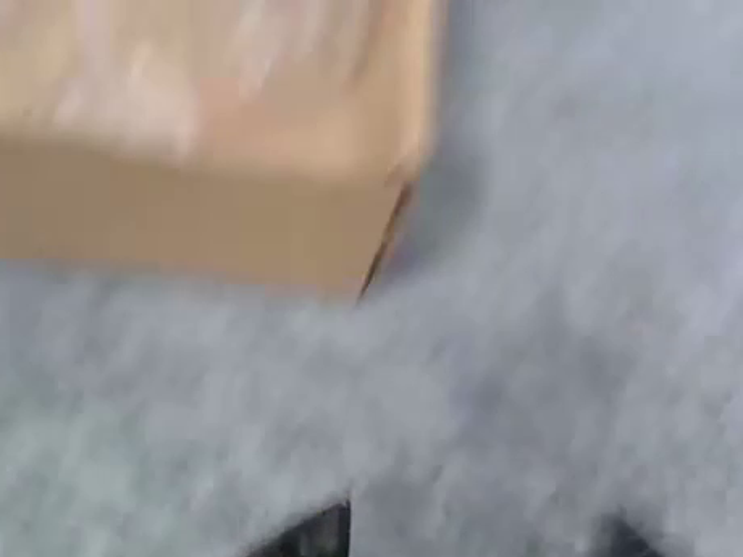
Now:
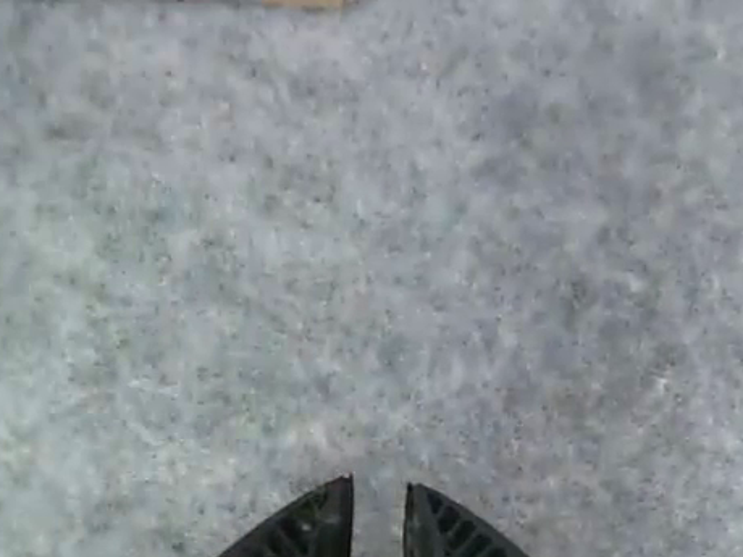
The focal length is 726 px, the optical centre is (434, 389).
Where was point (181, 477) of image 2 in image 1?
out of view
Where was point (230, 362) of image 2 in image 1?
out of view
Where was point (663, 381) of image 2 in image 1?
out of view
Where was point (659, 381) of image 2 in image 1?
out of view
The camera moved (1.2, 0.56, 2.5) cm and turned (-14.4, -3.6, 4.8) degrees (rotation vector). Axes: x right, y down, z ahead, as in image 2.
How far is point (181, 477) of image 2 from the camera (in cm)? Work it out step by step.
Match in image 1: out of view, so can't triangulate
Depth by eye ≈ 13.5 cm
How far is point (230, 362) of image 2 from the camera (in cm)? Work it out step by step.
Match in image 1: out of view, so can't triangulate
Depth by eye ≈ 13.8 cm
